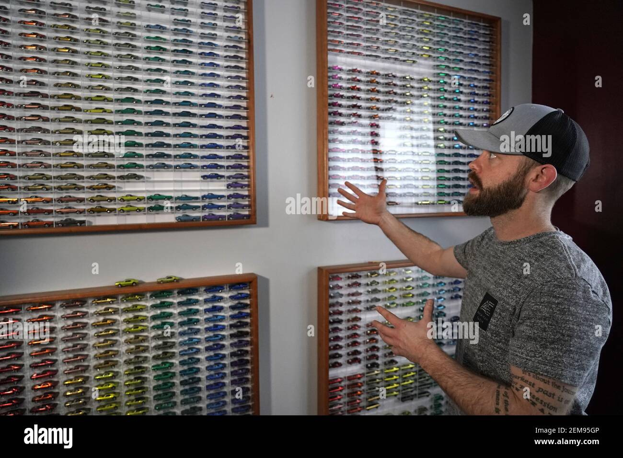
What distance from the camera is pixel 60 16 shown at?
1.30m

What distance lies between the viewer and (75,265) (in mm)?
1384

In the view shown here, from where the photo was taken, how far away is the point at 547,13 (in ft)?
6.50

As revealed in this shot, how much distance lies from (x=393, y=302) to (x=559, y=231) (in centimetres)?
84

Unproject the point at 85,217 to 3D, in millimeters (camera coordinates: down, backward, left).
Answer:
(-39, -1375, 774)

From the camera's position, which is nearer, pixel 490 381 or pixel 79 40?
pixel 490 381

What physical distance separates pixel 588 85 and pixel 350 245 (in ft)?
4.20

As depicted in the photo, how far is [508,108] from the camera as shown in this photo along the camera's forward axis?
6.69 ft

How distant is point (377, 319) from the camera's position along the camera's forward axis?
1771 millimetres

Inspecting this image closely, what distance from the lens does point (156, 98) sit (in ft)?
4.67

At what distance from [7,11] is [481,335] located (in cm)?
173

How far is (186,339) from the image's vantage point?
1.49 m

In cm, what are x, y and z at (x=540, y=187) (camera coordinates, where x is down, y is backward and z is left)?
(-11, -109, -62)

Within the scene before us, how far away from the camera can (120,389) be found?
4.64 feet

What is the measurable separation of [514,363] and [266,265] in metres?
0.97

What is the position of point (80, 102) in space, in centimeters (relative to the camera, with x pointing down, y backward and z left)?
(-43, -135, 78)

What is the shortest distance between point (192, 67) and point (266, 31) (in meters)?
0.34

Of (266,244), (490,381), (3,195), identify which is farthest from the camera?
(266,244)

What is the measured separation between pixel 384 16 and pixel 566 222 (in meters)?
1.29

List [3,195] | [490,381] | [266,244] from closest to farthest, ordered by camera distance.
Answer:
1. [490,381]
2. [3,195]
3. [266,244]

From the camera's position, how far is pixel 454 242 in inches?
78.0

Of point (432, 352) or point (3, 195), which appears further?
point (3, 195)

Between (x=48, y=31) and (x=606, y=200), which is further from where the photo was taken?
(x=606, y=200)
